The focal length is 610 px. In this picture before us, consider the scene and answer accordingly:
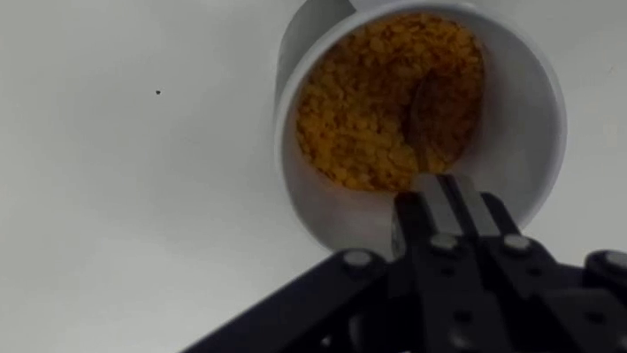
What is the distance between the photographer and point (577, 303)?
10.1cm

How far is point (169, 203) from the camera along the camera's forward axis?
29.3 cm

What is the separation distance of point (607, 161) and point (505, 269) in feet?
0.695

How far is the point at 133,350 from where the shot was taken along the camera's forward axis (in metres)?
0.327

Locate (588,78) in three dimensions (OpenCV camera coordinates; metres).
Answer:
(0.130, -0.046, 0.280)

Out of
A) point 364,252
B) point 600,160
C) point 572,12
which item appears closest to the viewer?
point 364,252

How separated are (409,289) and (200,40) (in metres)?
0.178

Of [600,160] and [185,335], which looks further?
[185,335]

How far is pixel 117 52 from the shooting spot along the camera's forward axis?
26.3 centimetres

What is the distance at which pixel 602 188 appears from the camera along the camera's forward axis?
0.998ft

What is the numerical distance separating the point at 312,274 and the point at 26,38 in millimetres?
203

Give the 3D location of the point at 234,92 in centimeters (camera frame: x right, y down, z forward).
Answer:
(-3.5, -3.8, 27.3)

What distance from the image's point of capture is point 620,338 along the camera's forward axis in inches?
3.59

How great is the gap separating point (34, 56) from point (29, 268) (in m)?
0.107

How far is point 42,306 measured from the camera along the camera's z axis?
31.2cm

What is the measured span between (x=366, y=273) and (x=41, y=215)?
0.224 m

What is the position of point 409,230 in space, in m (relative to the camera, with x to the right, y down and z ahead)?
(0.022, 0.012, 0.136)

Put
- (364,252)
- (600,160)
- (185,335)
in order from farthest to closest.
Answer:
(185,335), (600,160), (364,252)

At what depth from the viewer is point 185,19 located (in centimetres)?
25.9

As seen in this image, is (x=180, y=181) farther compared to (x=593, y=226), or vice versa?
(x=593, y=226)

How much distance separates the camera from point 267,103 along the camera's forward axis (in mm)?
277

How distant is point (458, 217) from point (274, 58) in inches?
5.94

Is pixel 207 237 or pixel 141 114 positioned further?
pixel 207 237
